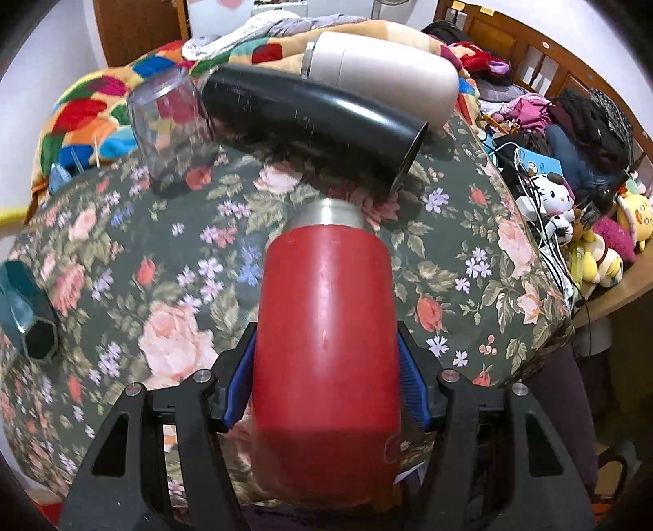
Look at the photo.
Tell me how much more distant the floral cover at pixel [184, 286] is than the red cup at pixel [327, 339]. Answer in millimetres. 63 mm
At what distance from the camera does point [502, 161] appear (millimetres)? 496 mm
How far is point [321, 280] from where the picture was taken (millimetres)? 90 mm
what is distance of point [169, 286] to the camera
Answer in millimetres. 142 mm
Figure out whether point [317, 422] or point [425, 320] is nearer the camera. point [317, 422]
